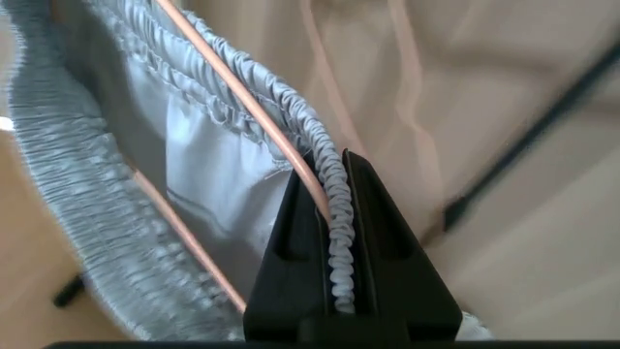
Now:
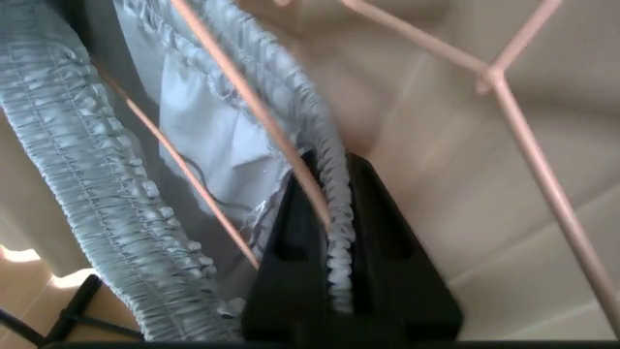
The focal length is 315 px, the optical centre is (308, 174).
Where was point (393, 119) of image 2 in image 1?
[384, 62]
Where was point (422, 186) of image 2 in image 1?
[404, 120]
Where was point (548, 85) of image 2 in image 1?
[477, 35]
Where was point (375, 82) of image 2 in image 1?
[372, 32]
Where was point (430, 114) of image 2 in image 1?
[408, 58]
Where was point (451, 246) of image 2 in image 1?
[428, 182]
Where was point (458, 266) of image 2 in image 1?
[435, 204]
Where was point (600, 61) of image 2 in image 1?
[503, 17]
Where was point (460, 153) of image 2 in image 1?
[429, 91]
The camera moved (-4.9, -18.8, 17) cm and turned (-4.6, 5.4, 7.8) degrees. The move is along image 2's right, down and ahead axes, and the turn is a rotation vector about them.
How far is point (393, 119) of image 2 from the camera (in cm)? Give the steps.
Match in image 1: (384, 62)
Lens distortion: small
Corrected for the turn = (384, 62) rotated by (4.6, -5.4, -7.8) degrees = (337, 27)
Shift in y = 27 - 119 = -92 px
Pixels from centre = 27 - 174 = -147 px
Depth = (focal length * move down - pixels from centre * move ahead) / shift = (315 * (-18.8) - (-147) * 17) / (-92) = (-5922 - (-2499)) / (-92) = -3423 / (-92) = 37.2 cm
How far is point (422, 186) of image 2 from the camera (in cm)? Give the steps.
Match in image 1: (404, 120)
Lens distortion: small
Corrected for the turn = (404, 120) rotated by (4.6, -5.4, -7.8) degrees = (364, 85)
Shift in y = 85 - 186 = -101 px
Pixels from centre = 85 - 174 = -89 px
Depth = (focal length * move down - pixels from centre * move ahead) / shift = (315 * (-18.8) - (-89) * 17) / (-101) = (-5922 - (-1513)) / (-101) = -4409 / (-101) = 43.7 cm
